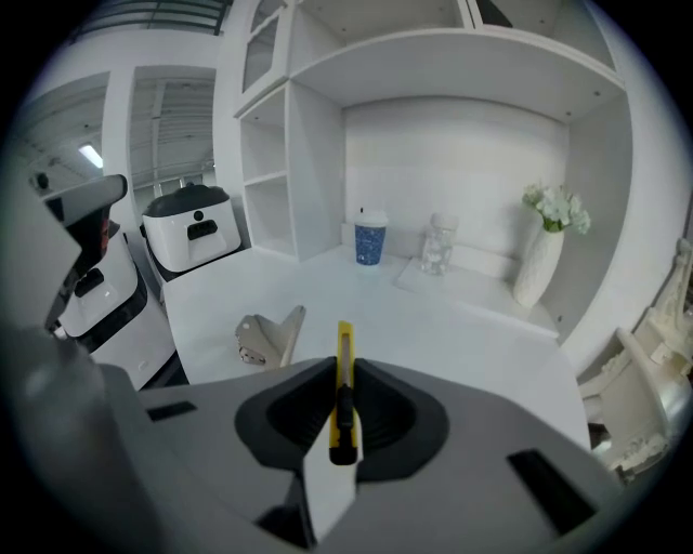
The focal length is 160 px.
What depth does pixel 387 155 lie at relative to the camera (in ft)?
1.414

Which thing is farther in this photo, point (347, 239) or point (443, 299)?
point (347, 239)

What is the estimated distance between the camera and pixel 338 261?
487 millimetres

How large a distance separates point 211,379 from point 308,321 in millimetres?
170

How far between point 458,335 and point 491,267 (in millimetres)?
304

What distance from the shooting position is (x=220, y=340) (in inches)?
8.52

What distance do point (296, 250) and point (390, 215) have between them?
323 mm

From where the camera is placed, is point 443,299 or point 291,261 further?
point 291,261

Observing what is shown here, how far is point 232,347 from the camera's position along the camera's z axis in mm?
208

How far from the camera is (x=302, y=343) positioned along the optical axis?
8.98 inches

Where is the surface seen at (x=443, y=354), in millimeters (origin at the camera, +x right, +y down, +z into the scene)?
(138, 112, 208)

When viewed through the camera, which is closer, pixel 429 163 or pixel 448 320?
pixel 448 320

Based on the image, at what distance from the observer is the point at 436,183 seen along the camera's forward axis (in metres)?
0.397

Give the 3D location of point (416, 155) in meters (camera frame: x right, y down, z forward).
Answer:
(0.194, -0.359, 0.389)

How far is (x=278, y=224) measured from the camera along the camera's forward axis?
25.99 inches

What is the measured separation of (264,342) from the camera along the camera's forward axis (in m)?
0.192

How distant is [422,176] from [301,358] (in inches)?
21.06
